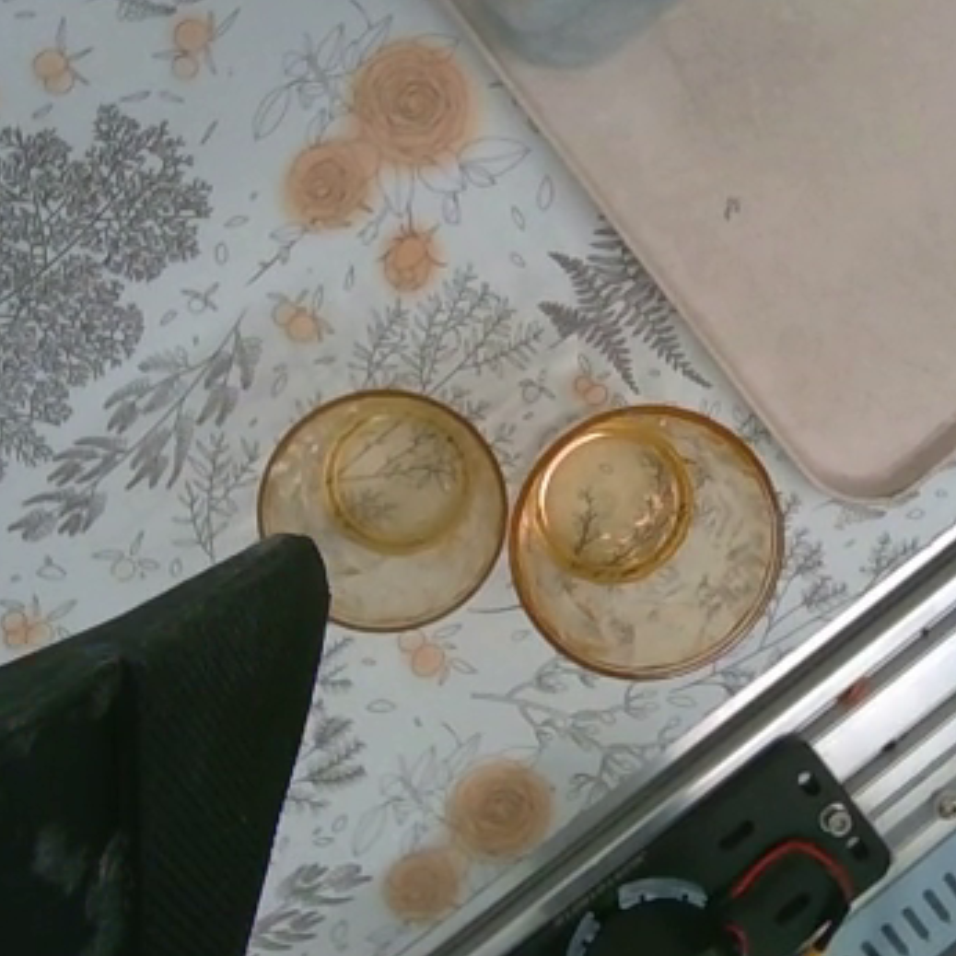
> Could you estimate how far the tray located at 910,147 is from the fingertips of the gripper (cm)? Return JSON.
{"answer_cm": 31}
